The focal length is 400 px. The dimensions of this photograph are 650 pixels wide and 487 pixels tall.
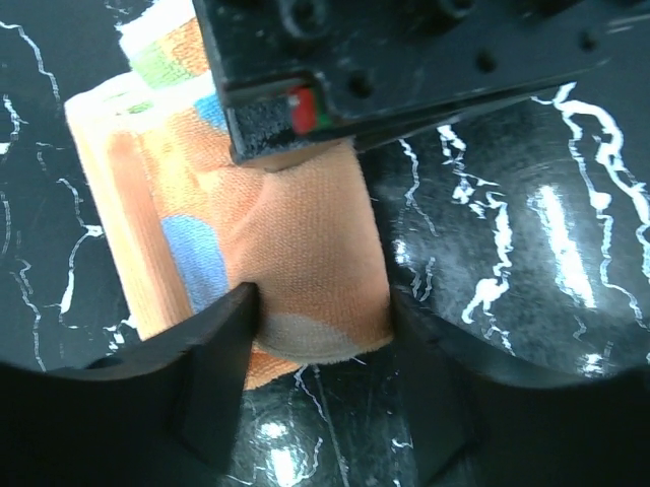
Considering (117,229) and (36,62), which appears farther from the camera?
(36,62)

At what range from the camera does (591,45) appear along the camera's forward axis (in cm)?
6.4

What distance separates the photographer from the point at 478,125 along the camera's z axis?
0.160 metres

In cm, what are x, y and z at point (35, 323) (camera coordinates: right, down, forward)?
(-13.0, 3.4, 17.4)

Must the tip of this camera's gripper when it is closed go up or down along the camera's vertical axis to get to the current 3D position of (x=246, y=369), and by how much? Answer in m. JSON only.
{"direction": "down", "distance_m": 0.022}

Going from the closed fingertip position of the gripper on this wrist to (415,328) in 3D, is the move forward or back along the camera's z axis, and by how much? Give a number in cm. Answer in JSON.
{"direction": "back", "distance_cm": 3.8}

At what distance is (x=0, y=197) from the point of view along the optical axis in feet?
0.576

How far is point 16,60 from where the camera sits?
0.175 metres

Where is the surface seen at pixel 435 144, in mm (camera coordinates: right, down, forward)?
(44, -42, 161)

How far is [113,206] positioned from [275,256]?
0.227ft

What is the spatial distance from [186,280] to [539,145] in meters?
0.150

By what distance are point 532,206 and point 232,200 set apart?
0.118 m

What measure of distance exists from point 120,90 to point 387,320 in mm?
133

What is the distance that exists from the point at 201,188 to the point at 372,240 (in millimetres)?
65

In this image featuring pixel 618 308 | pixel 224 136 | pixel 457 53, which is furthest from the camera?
pixel 618 308

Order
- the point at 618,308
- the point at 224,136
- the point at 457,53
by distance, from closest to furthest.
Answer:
the point at 457,53 < the point at 224,136 < the point at 618,308

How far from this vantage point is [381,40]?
51mm

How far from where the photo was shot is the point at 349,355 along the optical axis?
0.133m

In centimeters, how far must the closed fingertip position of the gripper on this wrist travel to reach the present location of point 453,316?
5.5

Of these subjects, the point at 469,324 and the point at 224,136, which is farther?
the point at 469,324

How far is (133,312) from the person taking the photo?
15.5cm

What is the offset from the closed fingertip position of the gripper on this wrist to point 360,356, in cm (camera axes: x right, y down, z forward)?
(1.6, 2.6, 1.4)

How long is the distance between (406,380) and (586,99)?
133mm

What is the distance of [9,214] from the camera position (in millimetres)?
175

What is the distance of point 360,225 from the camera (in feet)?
0.430

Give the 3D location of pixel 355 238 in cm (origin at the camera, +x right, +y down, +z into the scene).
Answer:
(1.0, -0.3, 13.0)
